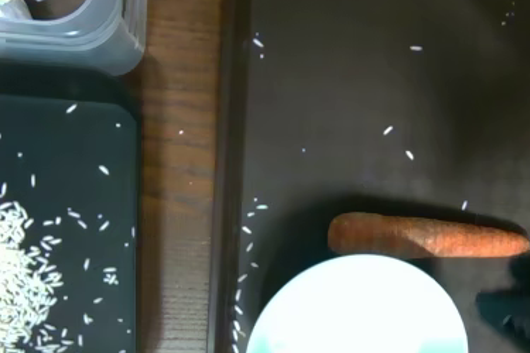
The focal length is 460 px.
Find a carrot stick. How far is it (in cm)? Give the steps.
Pixel: (402, 237)
Endpoints: (429, 256), (431, 219)
Apparent size = sqrt((431 - 429)**2 + (256 - 219)**2) = 37 px
Real size ~ 2.3 cm
Distance = focal length * real size / apparent size = 460 * 2.3 / 37 = 28.6 cm
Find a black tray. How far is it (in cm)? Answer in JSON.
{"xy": [62, 143], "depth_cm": 24.8}
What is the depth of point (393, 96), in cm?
27.6
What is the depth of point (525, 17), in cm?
28.6
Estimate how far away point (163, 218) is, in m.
0.26
